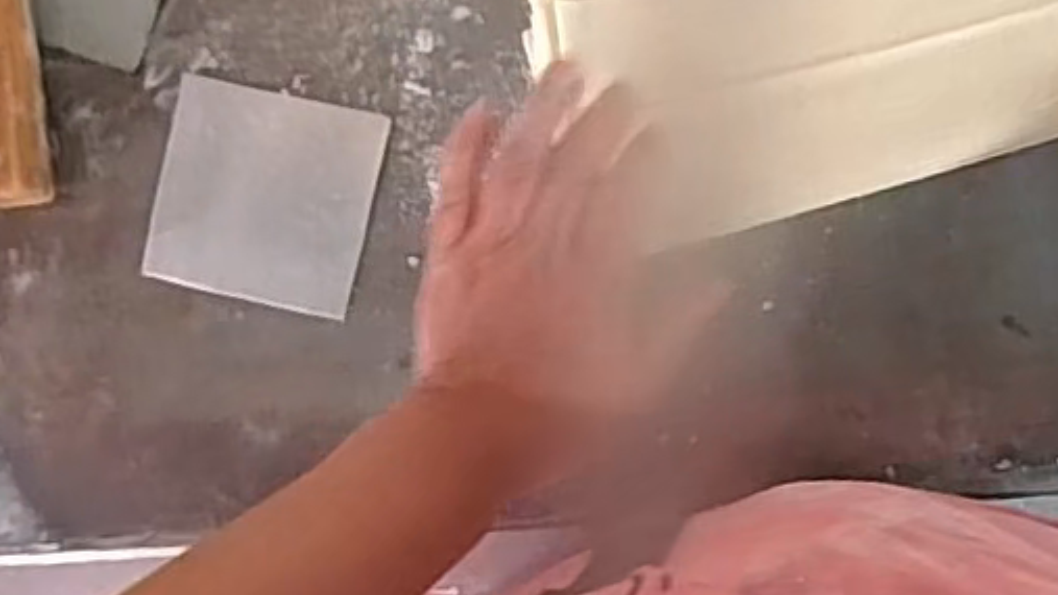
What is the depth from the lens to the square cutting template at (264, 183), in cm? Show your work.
Edge pixels: (159, 175), (370, 222)
True size across the view ~ 9.0 cm
Size in the image = sqrt((370 - 159)**2 + (222 - 175)**2) = 216 px
Focal length ~ 1180 px
Depth = focal length * true size / size in the image = 1180 * 9.0 / 216 = 49.2 cm
